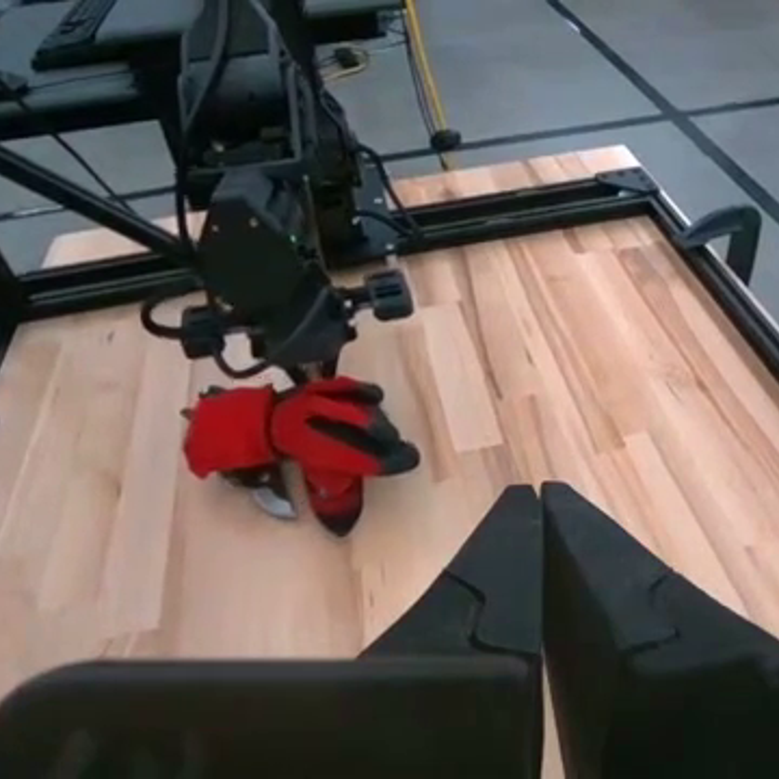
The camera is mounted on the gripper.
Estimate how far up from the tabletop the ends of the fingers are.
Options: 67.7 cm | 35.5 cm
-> 35.5 cm
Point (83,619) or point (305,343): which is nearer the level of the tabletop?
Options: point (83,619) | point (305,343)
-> point (83,619)
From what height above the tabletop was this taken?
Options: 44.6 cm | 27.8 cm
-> 44.6 cm
